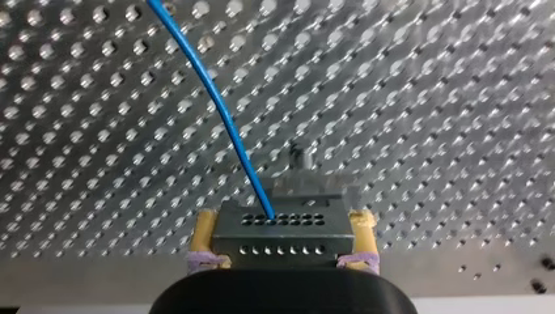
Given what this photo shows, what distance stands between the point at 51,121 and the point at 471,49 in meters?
0.28

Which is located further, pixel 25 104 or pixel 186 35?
pixel 25 104

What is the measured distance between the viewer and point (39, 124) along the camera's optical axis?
10.88 inches

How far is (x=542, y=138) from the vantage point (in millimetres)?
275

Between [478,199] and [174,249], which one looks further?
[174,249]

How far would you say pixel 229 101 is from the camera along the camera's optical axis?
264 millimetres

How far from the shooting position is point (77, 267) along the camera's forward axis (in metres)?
0.35

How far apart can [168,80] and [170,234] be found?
135 millimetres

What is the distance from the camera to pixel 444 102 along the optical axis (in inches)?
10.32

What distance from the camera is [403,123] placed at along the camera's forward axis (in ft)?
0.89

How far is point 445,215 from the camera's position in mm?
313

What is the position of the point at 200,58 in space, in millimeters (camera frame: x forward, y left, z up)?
(249, 49, 69)

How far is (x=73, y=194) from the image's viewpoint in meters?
0.31

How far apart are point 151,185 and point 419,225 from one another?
0.21 meters

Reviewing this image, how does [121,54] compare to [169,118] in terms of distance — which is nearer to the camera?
[121,54]

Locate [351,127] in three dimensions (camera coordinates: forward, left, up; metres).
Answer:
(0.273, -0.050, 0.028)

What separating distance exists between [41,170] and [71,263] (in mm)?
97
